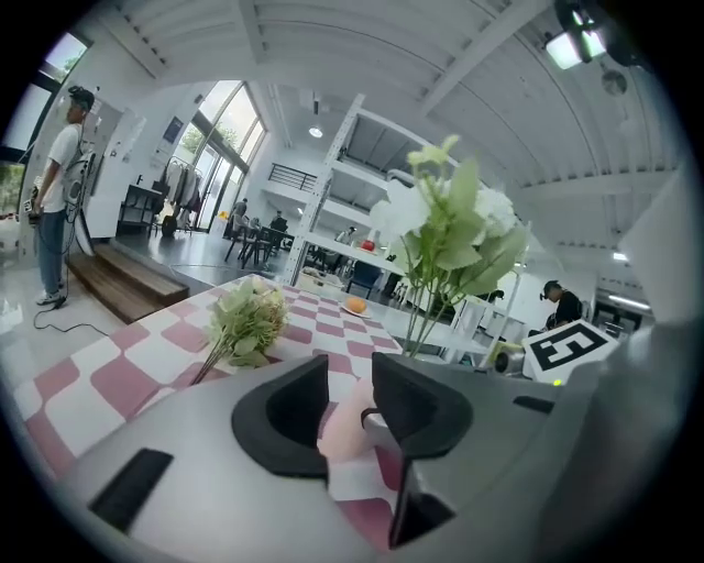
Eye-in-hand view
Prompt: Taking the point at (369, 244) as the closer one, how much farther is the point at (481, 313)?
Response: 744 mm.

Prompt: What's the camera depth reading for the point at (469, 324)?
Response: 1706 mm.

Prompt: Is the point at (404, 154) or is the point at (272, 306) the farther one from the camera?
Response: The point at (404, 154).

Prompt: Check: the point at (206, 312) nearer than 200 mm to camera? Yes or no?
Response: No.

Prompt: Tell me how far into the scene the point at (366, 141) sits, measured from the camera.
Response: 1037 mm.

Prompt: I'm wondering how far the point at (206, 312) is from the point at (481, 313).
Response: 2416 mm.

